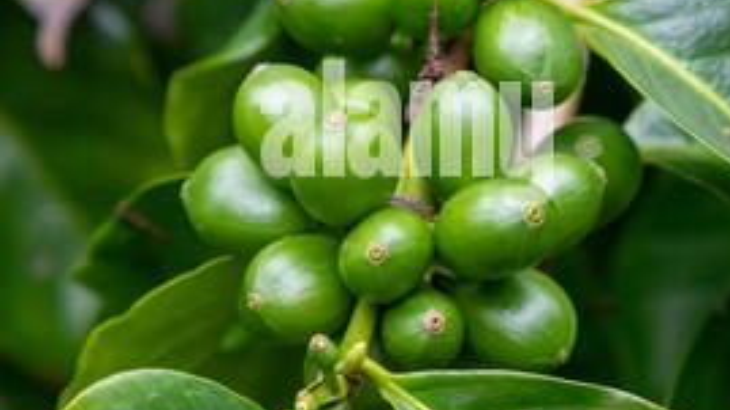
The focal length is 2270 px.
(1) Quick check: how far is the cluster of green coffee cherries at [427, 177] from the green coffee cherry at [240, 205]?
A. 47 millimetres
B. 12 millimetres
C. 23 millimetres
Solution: C
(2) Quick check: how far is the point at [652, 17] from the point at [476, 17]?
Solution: 24 millimetres.
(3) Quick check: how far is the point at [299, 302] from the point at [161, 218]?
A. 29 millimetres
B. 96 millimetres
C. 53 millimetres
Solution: C
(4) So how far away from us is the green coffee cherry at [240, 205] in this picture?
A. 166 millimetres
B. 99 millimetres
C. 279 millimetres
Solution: C
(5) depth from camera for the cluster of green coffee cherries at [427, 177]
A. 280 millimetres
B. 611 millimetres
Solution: A
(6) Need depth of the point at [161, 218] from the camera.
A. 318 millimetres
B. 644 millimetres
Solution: A
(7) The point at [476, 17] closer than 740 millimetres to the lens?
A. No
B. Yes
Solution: B
